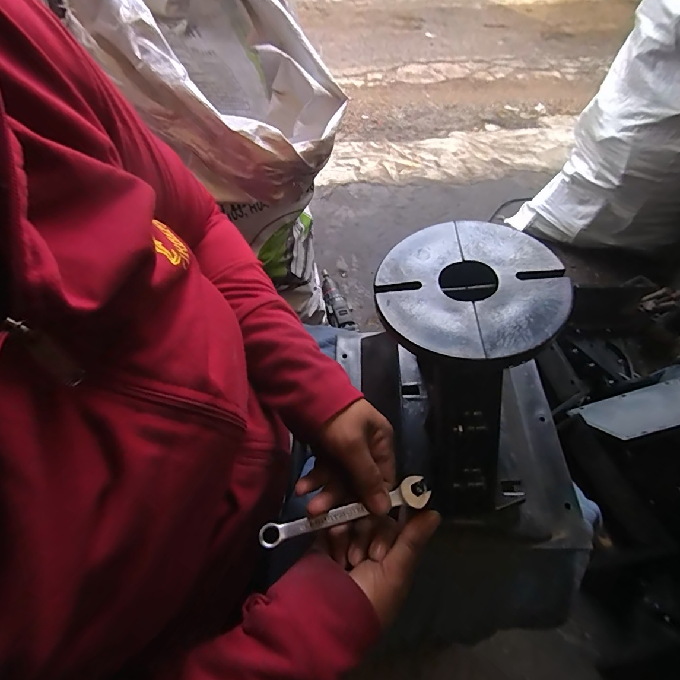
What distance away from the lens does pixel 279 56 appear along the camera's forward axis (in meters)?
0.487

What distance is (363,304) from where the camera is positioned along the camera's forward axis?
1.129 metres

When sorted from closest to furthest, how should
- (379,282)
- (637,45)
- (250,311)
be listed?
(379,282)
(250,311)
(637,45)

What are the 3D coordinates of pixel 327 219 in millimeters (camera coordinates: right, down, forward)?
(-44, -419, 1336)

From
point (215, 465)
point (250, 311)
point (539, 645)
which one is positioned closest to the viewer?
point (215, 465)

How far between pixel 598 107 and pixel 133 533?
1.434 metres

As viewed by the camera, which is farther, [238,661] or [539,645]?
[539,645]

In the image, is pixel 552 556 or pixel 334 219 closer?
pixel 552 556

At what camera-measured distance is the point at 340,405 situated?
0.997 feet

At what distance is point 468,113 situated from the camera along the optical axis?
2135mm

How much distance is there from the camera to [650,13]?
91.1 cm

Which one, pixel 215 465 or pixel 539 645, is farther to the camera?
pixel 539 645

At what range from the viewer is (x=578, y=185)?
1195 mm

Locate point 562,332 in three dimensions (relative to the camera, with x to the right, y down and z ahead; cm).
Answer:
(53.5, -1.8, 92.1)

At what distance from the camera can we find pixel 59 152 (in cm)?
17.5

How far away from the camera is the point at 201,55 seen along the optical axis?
2.165ft

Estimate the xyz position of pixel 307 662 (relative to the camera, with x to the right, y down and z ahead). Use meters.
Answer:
(-0.020, 0.198, 0.235)

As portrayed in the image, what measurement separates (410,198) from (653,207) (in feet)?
2.401

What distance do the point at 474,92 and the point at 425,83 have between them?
309 millimetres

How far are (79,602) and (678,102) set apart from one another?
1377mm

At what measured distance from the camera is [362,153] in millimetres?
1673

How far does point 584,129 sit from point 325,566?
139.6cm

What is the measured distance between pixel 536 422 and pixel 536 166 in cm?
160.7
